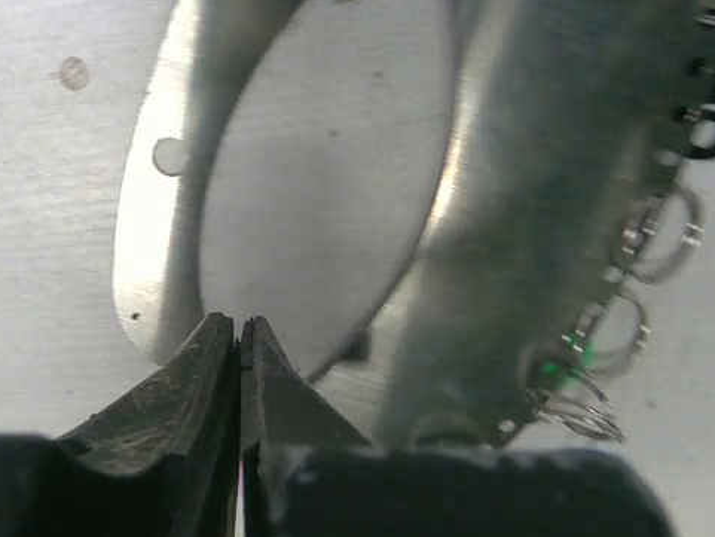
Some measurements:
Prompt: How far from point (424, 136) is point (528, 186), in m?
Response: 0.028 m

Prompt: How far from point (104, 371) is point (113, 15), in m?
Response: 0.089 m

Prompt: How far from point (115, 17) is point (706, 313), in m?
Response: 0.159 m

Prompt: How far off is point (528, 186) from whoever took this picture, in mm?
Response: 156 mm

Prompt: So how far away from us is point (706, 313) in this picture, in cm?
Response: 17.6 cm

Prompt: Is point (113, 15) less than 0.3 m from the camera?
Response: Yes

